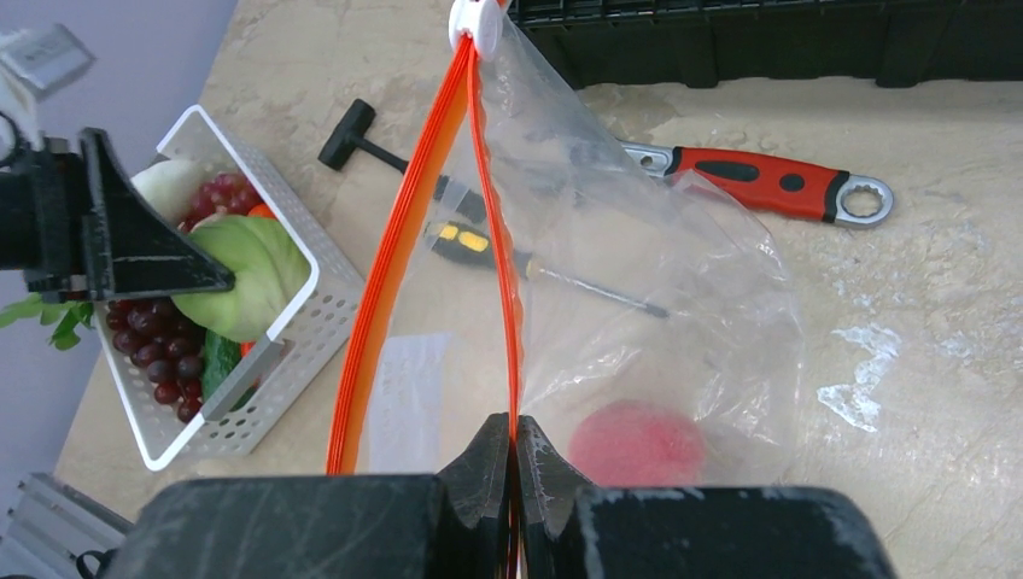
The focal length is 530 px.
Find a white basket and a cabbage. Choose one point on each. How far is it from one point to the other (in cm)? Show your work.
White basket: at (307, 334), depth: about 41.3 cm
Cabbage: at (246, 241), depth: about 40.3 cm
Offset across the image: about 8.4 cm
Depth offset = 41.3 - 40.3 = 1.0 cm
Distance = sqrt(offset across the image^2 + depth offset^2) = sqrt(8.4^2 + 1.0^2) = 8.5 cm
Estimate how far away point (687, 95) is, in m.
0.385
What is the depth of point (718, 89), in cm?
37.6
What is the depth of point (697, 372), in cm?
33.0
